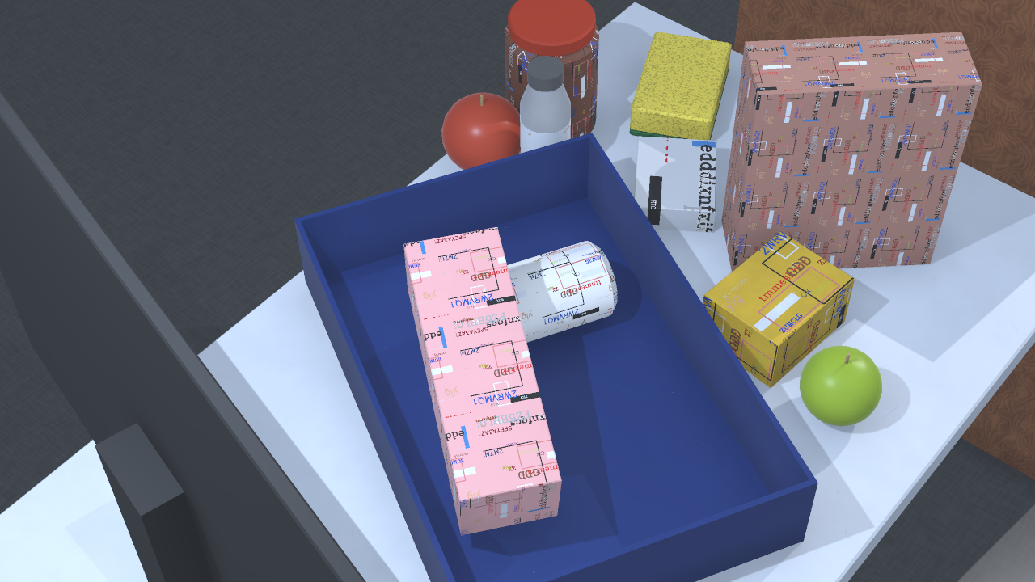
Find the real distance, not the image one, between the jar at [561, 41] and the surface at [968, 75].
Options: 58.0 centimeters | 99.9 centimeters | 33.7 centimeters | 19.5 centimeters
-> 33.7 centimeters
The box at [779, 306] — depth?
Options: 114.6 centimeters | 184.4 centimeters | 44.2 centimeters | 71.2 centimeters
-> 114.6 centimeters
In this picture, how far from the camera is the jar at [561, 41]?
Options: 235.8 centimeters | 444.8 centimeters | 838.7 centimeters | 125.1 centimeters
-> 125.1 centimeters
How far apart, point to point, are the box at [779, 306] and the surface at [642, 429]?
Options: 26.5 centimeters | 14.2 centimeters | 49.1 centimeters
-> 14.2 centimeters
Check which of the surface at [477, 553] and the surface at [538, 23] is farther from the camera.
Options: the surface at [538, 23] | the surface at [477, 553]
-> the surface at [538, 23]
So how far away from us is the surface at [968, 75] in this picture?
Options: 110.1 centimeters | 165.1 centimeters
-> 110.1 centimeters
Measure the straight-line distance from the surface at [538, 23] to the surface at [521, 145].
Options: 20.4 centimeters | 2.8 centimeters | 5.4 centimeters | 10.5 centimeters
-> 10.5 centimeters
